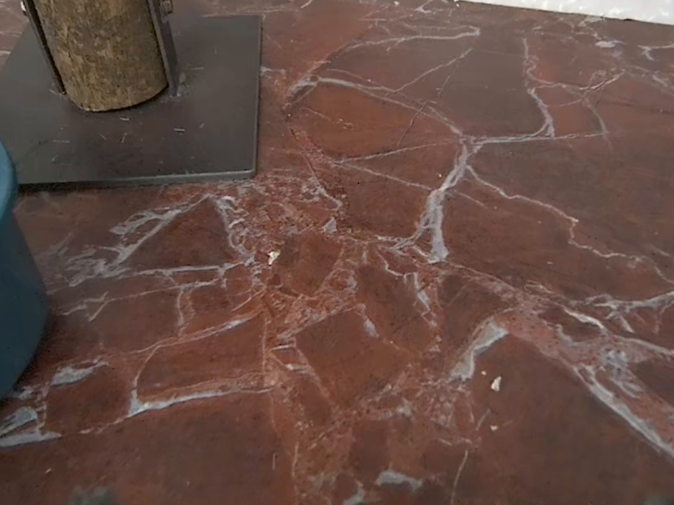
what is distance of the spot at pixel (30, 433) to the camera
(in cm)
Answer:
19.3 centimetres
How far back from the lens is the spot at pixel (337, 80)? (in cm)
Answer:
31.9 centimetres
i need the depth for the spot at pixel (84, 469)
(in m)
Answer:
0.185 metres
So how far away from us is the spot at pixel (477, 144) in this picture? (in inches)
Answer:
11.2 inches
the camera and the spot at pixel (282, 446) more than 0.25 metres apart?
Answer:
No
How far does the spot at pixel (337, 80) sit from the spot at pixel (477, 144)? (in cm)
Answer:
9.2 centimetres
